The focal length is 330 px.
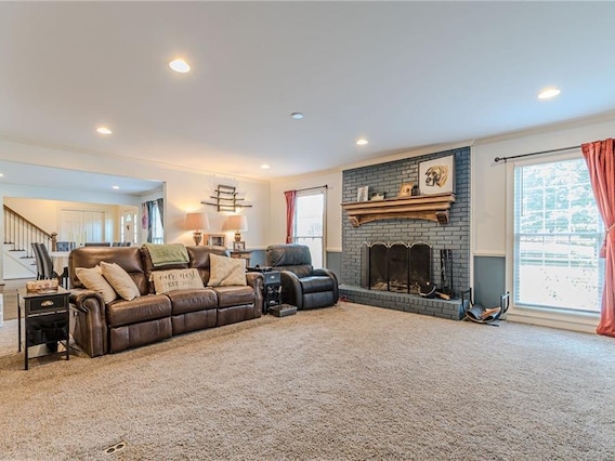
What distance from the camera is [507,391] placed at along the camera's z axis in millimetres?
2484

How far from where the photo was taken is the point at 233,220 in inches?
262

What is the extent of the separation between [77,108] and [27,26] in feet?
4.76

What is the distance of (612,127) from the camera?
3944 mm

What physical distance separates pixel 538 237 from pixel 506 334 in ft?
4.71

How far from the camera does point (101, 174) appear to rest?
17.3ft

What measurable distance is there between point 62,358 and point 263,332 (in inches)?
77.4

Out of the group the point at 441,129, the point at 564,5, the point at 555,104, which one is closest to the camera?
the point at 564,5

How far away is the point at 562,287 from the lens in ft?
14.0

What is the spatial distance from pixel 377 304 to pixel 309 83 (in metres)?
3.65

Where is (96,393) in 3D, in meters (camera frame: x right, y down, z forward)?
(-1.52, 1.17, 2.31)

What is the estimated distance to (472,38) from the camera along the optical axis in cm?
238

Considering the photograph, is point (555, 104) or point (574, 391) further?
point (555, 104)

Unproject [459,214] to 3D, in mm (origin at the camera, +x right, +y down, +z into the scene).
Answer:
(2265, -236, 5015)

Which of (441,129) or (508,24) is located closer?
(508,24)

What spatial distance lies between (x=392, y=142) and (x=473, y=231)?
1760 mm

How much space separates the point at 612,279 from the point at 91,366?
544 centimetres

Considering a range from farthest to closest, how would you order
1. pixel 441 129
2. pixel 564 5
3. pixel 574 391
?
pixel 441 129
pixel 574 391
pixel 564 5

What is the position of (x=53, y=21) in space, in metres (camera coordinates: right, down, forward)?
(-1.66, -1.37, 2.08)

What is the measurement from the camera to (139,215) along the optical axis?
947 centimetres

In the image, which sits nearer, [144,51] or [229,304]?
[144,51]

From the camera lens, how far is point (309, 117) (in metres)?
3.85

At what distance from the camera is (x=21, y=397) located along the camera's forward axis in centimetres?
222
